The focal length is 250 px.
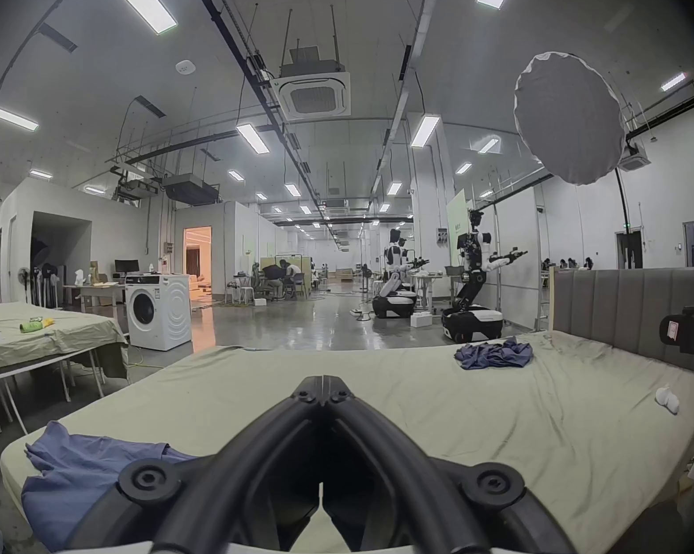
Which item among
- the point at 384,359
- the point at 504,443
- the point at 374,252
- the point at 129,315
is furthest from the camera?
the point at 374,252

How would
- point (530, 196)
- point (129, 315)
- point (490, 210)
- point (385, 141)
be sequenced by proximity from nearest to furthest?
point (129, 315)
point (530, 196)
point (490, 210)
point (385, 141)

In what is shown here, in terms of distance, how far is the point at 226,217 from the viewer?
6.813 metres

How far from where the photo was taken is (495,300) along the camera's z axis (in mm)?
3508

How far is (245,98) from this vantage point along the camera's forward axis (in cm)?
454.3

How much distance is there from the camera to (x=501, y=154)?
6.995 metres

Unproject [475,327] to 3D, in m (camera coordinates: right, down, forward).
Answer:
(1.423, 0.558, 2.534)

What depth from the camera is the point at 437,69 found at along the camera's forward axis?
13.116 feet

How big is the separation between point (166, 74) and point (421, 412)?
261.76 inches

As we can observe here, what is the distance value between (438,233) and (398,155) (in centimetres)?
278.9

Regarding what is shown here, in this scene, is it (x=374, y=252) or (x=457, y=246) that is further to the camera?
(x=374, y=252)

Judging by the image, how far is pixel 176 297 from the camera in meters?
2.376

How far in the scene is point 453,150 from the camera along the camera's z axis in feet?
23.017

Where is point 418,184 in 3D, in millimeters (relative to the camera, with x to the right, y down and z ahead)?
(1960, -2467, 6317)

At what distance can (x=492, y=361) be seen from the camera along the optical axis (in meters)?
0.840

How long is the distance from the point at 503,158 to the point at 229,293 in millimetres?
10008

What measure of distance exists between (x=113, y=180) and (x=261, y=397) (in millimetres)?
8063

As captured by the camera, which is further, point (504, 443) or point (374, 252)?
point (374, 252)

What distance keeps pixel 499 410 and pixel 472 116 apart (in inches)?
308.49

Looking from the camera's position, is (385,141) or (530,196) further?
(385,141)

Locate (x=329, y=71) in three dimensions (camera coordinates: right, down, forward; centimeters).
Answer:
(-15.3, -260.5, 247.0)

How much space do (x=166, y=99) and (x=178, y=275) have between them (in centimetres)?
521.1

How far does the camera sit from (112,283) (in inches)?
80.41
